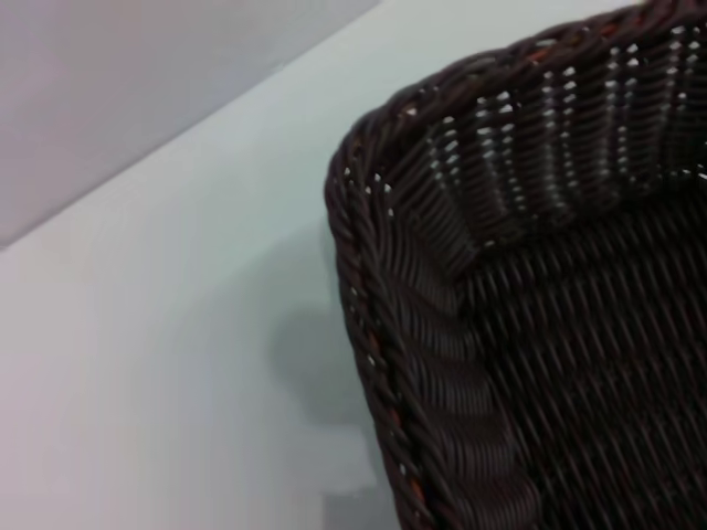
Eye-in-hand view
Looking through the camera, point column 233, row 343 is about 0.363 meters away.
The segment joining point column 171, row 346 and point column 664, row 168 has a length of 0.279 meters.
Looking through the camera, point column 331, row 54 is about 0.392 meters away.
The actual distance between point column 657, row 193 and point column 331, row 54 is close to 0.198 meters.
Measured in 3D, the distance from point column 187, row 384 to point column 233, row 343 is 0.032 meters.
